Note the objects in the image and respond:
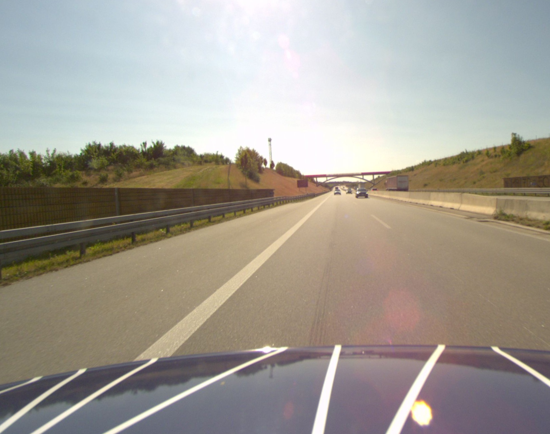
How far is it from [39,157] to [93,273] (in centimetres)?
5714

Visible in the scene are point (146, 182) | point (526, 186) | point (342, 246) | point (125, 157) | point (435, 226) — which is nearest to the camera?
point (342, 246)

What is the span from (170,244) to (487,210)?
1352 centimetres

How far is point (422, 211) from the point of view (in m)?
17.0

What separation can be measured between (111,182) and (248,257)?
47.1m

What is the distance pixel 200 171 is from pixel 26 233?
52829mm

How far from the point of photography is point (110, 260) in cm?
916

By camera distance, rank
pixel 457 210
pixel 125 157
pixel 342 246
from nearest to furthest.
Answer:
1. pixel 342 246
2. pixel 457 210
3. pixel 125 157

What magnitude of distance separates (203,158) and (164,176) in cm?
2403

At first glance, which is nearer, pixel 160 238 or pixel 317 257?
pixel 317 257

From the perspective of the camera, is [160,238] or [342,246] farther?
[160,238]

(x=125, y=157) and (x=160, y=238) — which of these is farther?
(x=125, y=157)

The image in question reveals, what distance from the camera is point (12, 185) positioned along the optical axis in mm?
42975

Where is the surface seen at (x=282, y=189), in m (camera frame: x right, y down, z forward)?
(2.16, -5.77, 65.12)

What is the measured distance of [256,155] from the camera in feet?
243

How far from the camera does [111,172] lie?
5888cm

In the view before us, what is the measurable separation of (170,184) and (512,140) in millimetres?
63181

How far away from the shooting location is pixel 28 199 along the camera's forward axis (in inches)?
381

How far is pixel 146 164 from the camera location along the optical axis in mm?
60899

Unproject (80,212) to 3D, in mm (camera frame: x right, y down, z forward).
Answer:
(-5959, -196, 11299)

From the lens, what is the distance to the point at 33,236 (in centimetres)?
798

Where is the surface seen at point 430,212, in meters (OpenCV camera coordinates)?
(9.05, -0.22, 16.32)

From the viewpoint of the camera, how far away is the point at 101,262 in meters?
8.89
